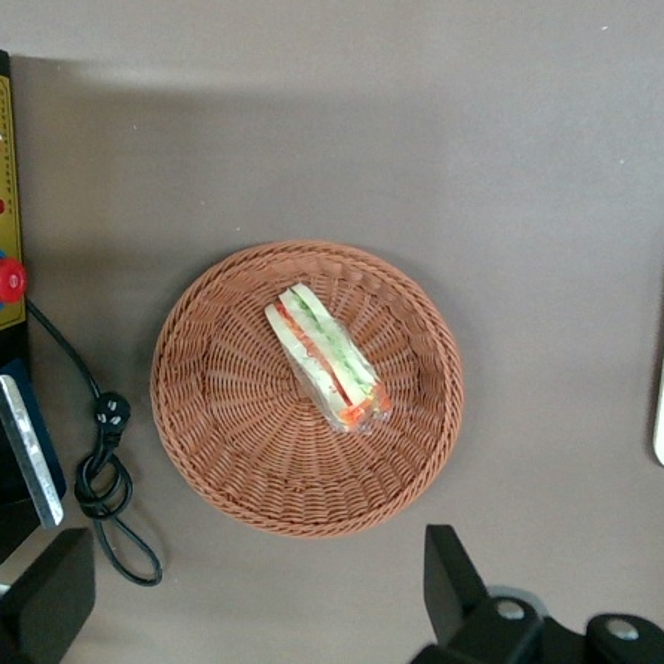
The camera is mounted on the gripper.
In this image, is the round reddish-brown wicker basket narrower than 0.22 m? No
